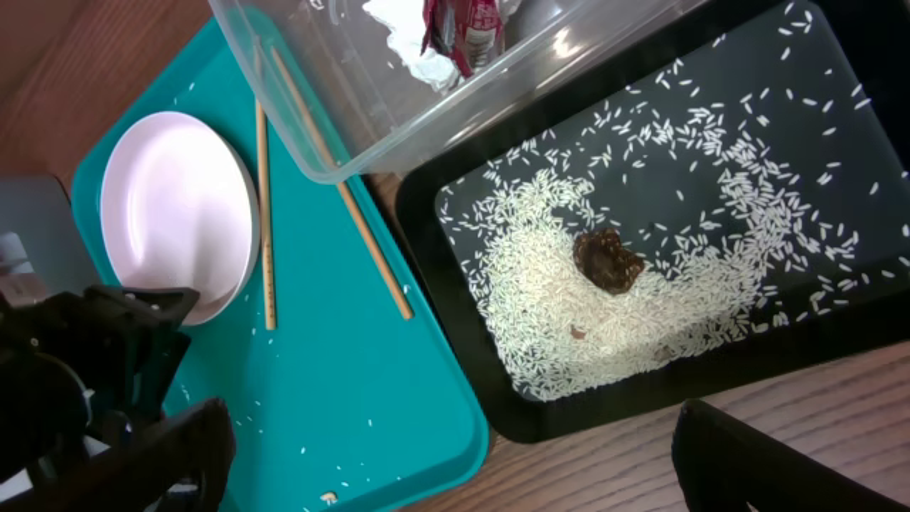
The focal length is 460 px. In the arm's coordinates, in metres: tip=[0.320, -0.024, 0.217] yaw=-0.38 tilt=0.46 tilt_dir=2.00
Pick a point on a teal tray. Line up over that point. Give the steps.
Teal tray: pixel (343, 388)
Spot straight below the gripper: (568, 271)
Error right in the image ≈ -0.176 m
Error up in the image ≈ -0.108 m
Image right, in the arm's axes = (cos(yaw), sin(yaw)) = (cos(-0.38), sin(-0.38)) = (0.929, -0.371)
Image up, in the arm's axes = (-sin(yaw), cos(yaw)) = (0.371, 0.929)
Move = error right × image right + error up × image up = -0.176 × (0.929, -0.371) + (-0.108) × (0.371, 0.929) = (-0.204, -0.035) m
Goal = tip + move = (0.320, -0.024) + (-0.204, -0.035) = (0.116, -0.059) m
Distance to move = √((-0.204)² + (-0.035)²) = 0.207 m
Lined up before moving (within 0.02 m)? 0.207 ≥ 0.02, so no
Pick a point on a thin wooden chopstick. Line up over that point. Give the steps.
Thin wooden chopstick: pixel (361, 225)
Spot straight below the gripper: (568, 271)
Error right in the image ≈ -0.154 m
Error up in the image ≈ 0.026 m
Image right, in the arm's axes = (cos(yaw), sin(yaw)) = (cos(-0.38), sin(-0.38)) = (0.929, -0.371)
Image up, in the arm's axes = (-sin(yaw), cos(yaw)) = (0.371, 0.929)
Move = error right × image right + error up × image up = -0.154 × (0.929, -0.371) + 0.026 × (0.371, 0.929) = (-0.133, 0.081) m
Goal = tip + move = (0.320, -0.024) + (-0.133, 0.081) = (0.187, 0.057) m
Distance to move = √((-0.133)² + 0.081²) = 0.156 m
Lined up before moving (within 0.02 m)? 0.156 ≥ 0.02, so no
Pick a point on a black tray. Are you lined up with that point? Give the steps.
Black tray: pixel (868, 326)
Spot straight below the gripper: (568, 271)
Error right in the image ≈ 0.154 m
Error up in the image ≈ -0.018 m
Image right, in the arm's axes = (cos(yaw), sin(yaw)) = (cos(-0.38), sin(-0.38)) = (0.929, -0.371)
Image up, in the arm's axes = (-sin(yaw), cos(yaw)) = (0.371, 0.929)
Move = error right × image right + error up × image up = 0.154 × (0.929, -0.371) + (-0.018) × (0.371, 0.929) = (0.136, -0.074) m
Goal = tip + move = (0.320, -0.024) + (0.136, -0.074) = (0.456, -0.098) m
Distance to move = √(0.136² + (-0.074)²) = 0.155 m
Lined up (within 0.02 m)? 0.155 ≥ 0.02, so no
